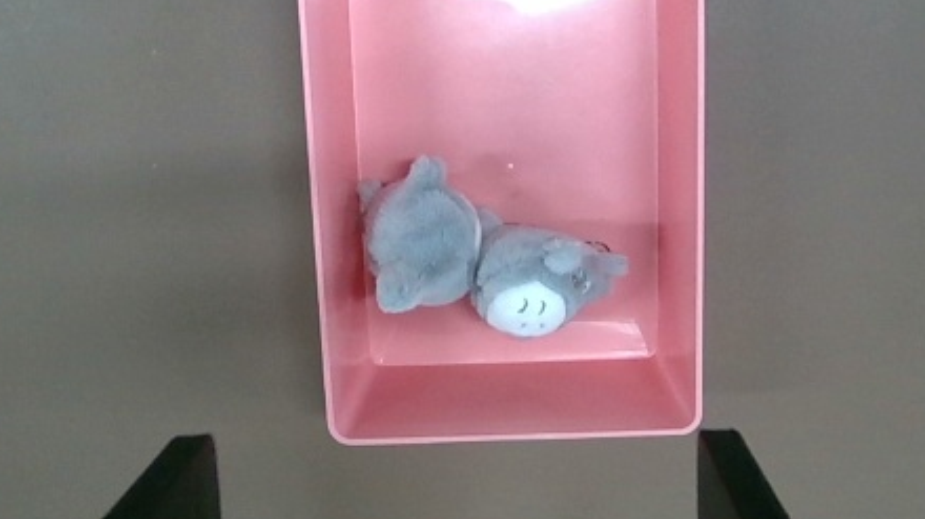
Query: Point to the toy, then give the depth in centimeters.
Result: 486,263, 54.8cm
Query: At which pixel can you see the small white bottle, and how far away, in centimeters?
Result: I don't see the small white bottle anywhere in the frame.
